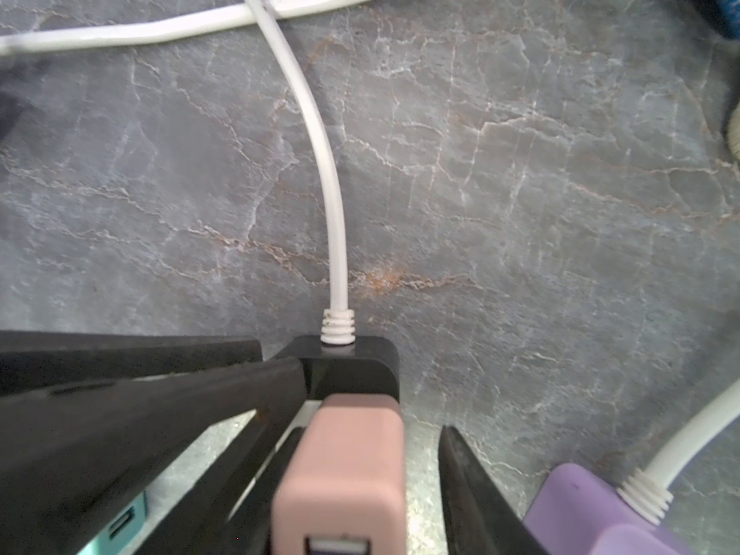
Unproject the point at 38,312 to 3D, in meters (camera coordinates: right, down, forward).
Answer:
(-0.153, 0.015, 0.147)

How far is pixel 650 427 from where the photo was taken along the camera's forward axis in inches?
5.02

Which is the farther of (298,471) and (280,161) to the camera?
(280,161)

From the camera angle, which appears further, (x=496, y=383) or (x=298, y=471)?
(x=496, y=383)

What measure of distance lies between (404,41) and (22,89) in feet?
0.592

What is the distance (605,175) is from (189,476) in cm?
21.6

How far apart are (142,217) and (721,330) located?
251 millimetres

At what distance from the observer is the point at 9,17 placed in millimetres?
147

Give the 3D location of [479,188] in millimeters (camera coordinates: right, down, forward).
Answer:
(47, -35, 131)

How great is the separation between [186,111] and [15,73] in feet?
0.286

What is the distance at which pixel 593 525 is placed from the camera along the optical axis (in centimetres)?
10.5

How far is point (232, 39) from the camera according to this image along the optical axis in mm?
139

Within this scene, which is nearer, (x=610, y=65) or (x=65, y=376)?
(x=65, y=376)

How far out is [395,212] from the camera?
0.134 m

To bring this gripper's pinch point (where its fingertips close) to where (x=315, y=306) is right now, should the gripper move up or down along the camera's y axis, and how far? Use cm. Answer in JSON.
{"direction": "up", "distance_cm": 3.6}

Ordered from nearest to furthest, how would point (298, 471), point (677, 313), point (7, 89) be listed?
point (298, 471) < point (677, 313) < point (7, 89)

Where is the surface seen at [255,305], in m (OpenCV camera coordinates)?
(-0.050, 0.011, 0.139)

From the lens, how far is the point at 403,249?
134 millimetres

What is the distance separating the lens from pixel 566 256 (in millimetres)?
129

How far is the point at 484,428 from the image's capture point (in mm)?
132

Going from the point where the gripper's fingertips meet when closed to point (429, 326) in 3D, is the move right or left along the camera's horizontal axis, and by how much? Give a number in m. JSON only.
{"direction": "right", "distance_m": 0.026}

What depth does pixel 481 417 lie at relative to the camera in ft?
0.434

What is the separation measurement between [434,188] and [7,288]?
0.662 ft

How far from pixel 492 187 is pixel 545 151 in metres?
0.026

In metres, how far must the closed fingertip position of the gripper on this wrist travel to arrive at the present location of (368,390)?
0.015

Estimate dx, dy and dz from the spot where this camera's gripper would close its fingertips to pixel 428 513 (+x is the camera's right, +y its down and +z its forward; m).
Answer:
(0.025, 0.045, 0.038)

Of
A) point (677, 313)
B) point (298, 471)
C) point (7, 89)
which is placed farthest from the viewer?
point (7, 89)
